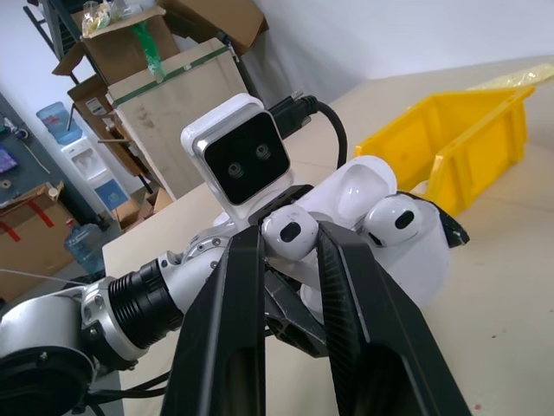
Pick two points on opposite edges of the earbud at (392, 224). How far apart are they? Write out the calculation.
True size ≈ 1.8 cm
Edges: (380, 200), (401, 242)
Size in the image = sqrt((401 - 380)^2 + (242 - 200)^2) = 47 px
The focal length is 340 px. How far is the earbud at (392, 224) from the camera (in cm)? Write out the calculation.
Distance from the camera = focal length * true size / size in the image = 340 * 1.8 / 47 = 13.0 cm
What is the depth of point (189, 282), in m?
0.227
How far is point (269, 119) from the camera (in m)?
0.172
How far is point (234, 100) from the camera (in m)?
0.175
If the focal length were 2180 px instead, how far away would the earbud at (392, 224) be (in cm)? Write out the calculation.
Distance from the camera = focal length * true size / size in the image = 2180 * 1.8 / 47 = 83.5 cm
